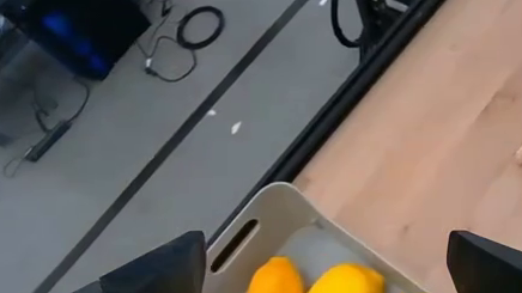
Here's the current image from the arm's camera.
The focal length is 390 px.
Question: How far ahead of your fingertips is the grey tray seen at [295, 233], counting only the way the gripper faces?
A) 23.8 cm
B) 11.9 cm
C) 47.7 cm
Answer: A

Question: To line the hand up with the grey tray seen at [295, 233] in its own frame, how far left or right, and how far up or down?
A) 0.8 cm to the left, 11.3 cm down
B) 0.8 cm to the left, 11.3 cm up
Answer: A

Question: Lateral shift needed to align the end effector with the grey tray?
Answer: 0.8 cm to the left

